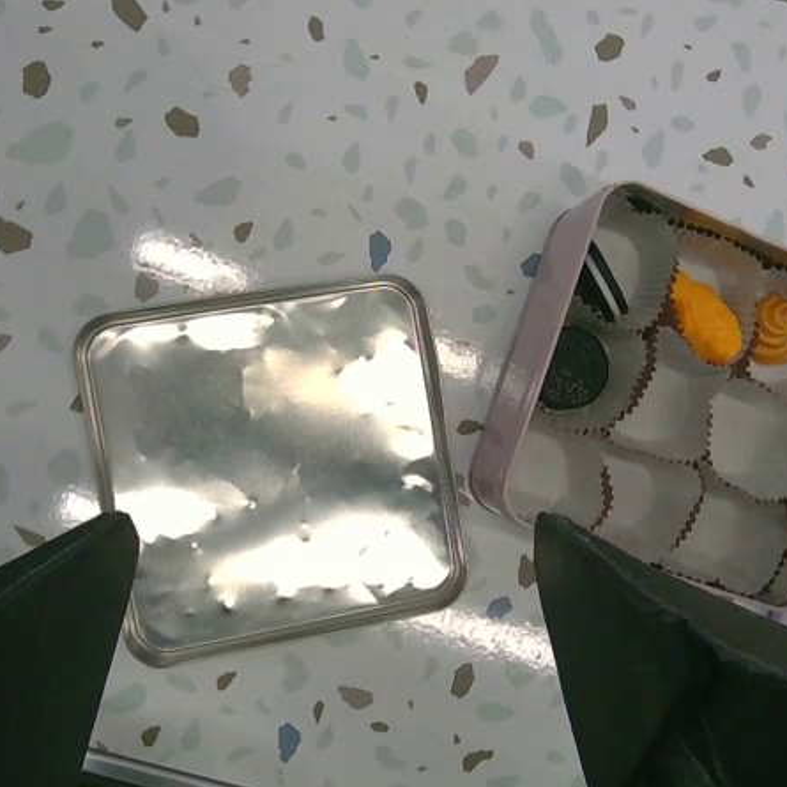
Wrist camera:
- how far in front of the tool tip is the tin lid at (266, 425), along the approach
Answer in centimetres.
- Around 16.1 centimetres.
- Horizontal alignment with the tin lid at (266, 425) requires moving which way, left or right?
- Left.
